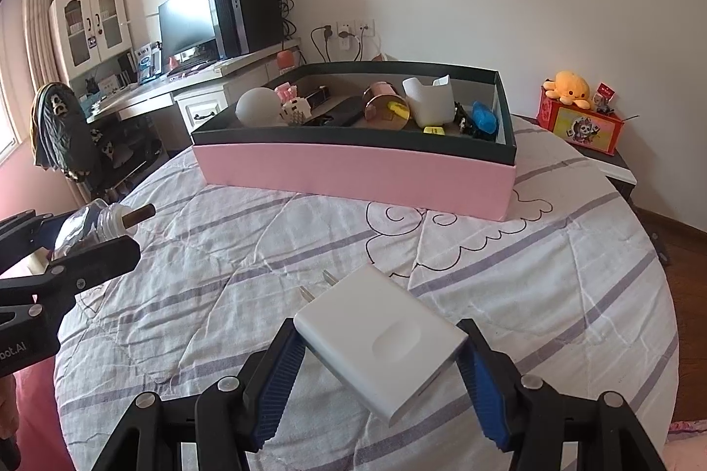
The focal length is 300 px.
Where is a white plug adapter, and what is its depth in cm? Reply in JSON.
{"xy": [383, 340], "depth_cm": 9.5}
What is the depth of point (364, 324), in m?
0.099
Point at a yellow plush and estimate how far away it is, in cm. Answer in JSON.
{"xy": [569, 88], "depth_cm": 81.5}
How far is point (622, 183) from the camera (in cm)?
81.4
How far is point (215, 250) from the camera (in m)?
0.199
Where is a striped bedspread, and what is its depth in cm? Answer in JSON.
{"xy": [481, 257], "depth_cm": 18.1}
